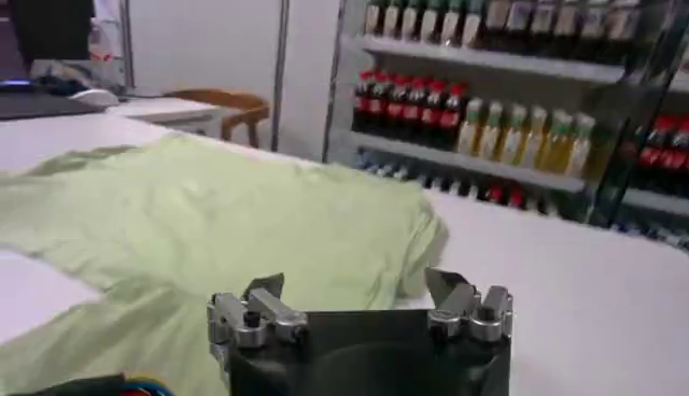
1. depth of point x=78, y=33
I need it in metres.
Close to 1.192 m.
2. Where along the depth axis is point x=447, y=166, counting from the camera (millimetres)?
Around 1576 mm.
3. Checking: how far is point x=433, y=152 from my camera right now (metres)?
1.346 m from the camera.
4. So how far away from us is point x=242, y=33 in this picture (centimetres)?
Estimated at 212.8 cm.
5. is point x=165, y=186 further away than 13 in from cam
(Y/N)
Y
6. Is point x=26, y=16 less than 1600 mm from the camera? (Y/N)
Y
